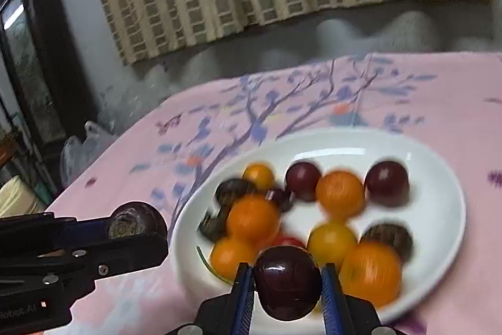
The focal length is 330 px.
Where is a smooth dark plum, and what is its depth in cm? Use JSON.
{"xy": [287, 289], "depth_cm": 11.1}
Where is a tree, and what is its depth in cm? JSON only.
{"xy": [273, 106], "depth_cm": 53.1}
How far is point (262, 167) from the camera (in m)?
0.34
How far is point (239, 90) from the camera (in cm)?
65.4
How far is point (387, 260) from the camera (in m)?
0.19
